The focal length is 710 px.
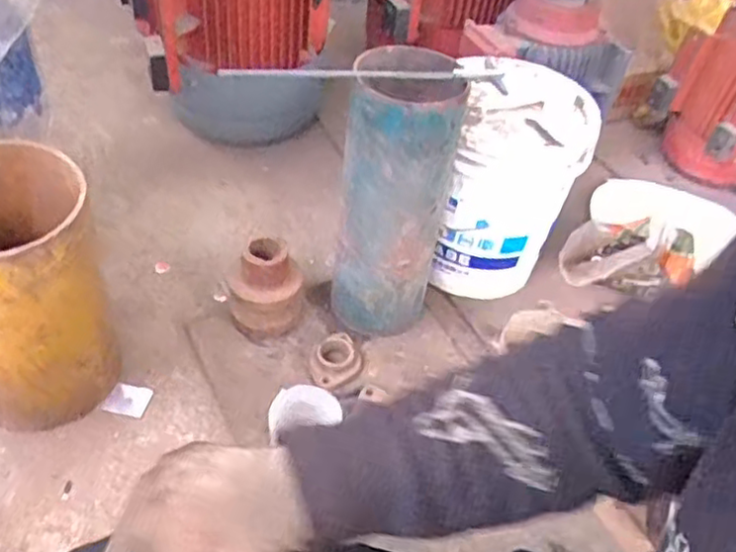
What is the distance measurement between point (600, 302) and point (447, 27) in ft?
2.390

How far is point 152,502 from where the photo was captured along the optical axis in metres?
0.414

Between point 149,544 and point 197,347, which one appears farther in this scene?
point 197,347

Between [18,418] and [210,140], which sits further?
[210,140]

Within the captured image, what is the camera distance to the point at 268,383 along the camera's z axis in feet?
3.603

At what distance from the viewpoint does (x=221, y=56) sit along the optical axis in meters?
1.305

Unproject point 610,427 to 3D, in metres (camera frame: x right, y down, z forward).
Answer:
(0.150, 0.094, 0.446)

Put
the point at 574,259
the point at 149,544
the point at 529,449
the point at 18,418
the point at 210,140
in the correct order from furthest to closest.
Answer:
the point at 210,140 → the point at 574,259 → the point at 18,418 → the point at 529,449 → the point at 149,544

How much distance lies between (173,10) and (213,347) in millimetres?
596

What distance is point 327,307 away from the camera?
120.7 centimetres

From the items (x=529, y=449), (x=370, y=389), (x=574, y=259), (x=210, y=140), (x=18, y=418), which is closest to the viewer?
(x=529, y=449)

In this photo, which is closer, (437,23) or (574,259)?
(574,259)

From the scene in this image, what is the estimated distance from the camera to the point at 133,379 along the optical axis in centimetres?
105.9

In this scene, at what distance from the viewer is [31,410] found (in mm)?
945

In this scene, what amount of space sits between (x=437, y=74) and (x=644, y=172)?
886 millimetres

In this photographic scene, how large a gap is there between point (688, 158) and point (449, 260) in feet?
2.481

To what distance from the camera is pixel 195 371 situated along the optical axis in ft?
3.581

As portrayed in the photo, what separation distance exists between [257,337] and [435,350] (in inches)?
11.44

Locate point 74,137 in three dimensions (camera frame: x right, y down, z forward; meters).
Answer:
(-0.581, -0.276, 1.402)

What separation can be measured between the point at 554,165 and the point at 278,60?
1.785 ft

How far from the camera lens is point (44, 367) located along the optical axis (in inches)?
35.97

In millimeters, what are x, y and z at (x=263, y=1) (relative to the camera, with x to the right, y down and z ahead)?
(-173, -456, 1183)

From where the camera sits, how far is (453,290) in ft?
4.136
